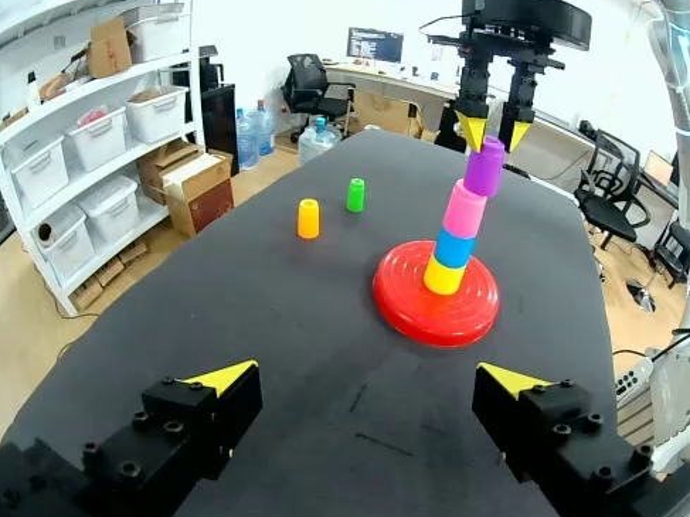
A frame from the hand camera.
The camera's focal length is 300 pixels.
straight-line distance the orange cylinder at [309, 217] to the surface at [381, 221]:
14.1 centimeters
the surface at [157, 116] distance to camera:
121.5 centimeters
